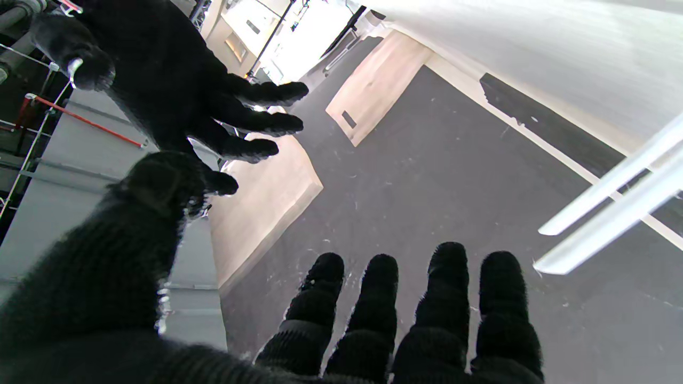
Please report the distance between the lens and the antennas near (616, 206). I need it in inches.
6.2 in
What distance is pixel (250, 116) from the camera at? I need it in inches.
10.6 in
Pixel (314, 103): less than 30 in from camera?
no
